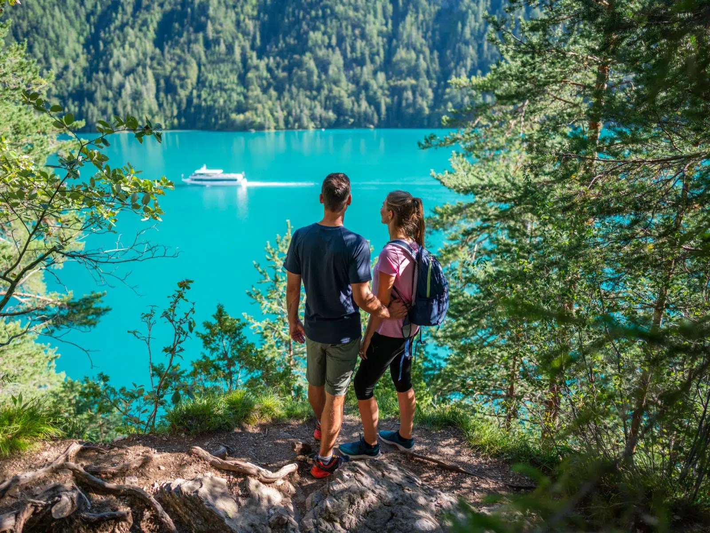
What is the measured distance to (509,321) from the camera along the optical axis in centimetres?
365

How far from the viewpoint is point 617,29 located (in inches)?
99.9

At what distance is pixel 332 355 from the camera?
2.54 meters

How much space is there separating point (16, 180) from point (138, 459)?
62.8 inches

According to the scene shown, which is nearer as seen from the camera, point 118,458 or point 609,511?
point 609,511

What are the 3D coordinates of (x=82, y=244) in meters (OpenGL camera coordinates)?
(-4.49, 0.35, -8.39)

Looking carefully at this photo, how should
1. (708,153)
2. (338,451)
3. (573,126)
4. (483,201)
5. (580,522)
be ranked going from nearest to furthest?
(580,522) < (708,153) < (338,451) < (573,126) < (483,201)

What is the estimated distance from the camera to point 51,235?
3.05 m

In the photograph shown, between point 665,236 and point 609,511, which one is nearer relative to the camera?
point 609,511

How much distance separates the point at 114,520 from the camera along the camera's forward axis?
216 cm

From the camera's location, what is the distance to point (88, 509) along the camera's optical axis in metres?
2.15

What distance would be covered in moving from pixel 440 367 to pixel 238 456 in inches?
337

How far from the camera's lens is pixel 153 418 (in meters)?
3.42

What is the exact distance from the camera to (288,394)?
16.4ft

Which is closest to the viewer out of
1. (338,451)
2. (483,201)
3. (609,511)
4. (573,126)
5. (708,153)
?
(609,511)

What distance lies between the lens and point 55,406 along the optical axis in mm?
3215

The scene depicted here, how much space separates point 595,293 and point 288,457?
2.14 meters

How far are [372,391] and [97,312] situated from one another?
7.31 meters

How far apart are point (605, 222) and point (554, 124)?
348 centimetres

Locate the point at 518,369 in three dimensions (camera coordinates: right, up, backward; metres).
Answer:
(1.73, -1.09, -5.41)

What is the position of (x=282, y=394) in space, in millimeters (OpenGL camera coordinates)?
(-660, -1173, -4672)

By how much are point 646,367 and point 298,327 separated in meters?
1.72

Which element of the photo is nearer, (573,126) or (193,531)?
(193,531)
